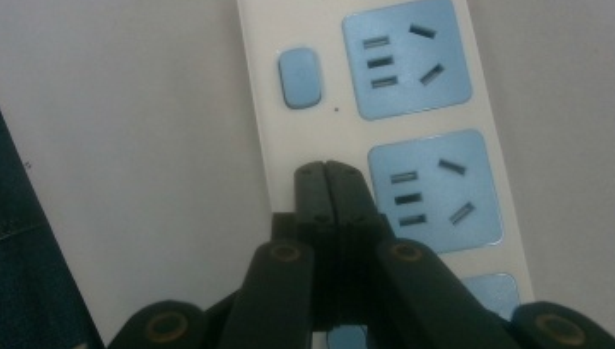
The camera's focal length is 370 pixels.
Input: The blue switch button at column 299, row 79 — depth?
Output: I'd estimate 0.112 meters.
